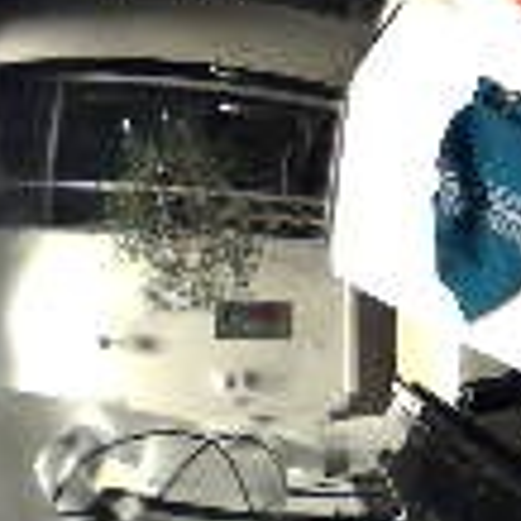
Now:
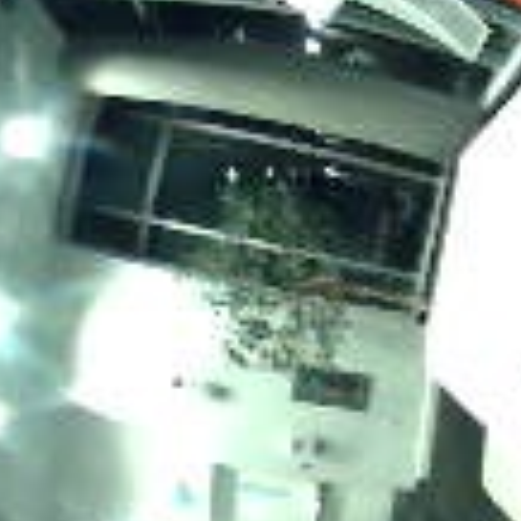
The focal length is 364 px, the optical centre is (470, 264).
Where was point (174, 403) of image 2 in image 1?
[104, 365]
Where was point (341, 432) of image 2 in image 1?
[268, 362]
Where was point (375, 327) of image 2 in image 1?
[288, 253]
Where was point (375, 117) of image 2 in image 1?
[267, 45]
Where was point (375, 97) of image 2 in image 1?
[265, 25]
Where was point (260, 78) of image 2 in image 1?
[150, 19]
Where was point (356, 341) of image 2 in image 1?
[271, 269]
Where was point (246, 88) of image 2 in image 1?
[137, 32]
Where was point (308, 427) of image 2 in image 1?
[236, 362]
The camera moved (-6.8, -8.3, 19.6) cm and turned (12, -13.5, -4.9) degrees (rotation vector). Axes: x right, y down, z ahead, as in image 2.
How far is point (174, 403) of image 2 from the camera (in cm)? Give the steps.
In image 1: (104, 365)
Lens distortion: too large to triangulate
Depth by eye ≈ 278.0 cm
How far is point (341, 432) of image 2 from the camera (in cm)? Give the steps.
In image 1: (268, 362)
Lens distortion: too large to triangulate
Depth by eye ≈ 334.4 cm
